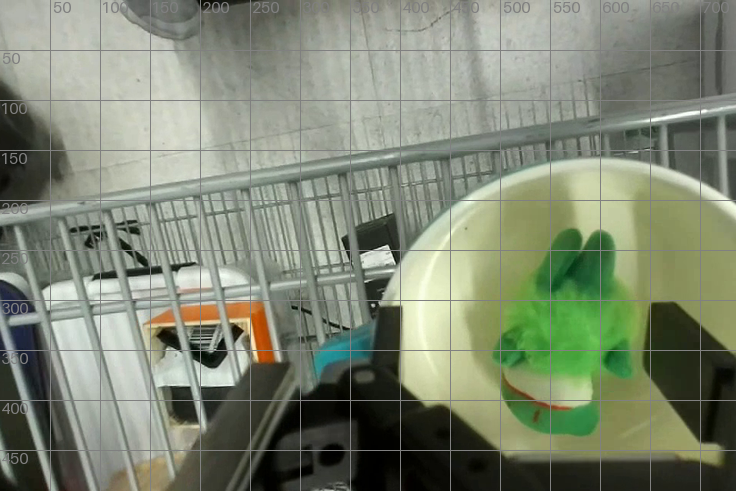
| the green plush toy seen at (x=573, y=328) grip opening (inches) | 2 |
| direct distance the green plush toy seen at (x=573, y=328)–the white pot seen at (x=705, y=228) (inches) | 2 |
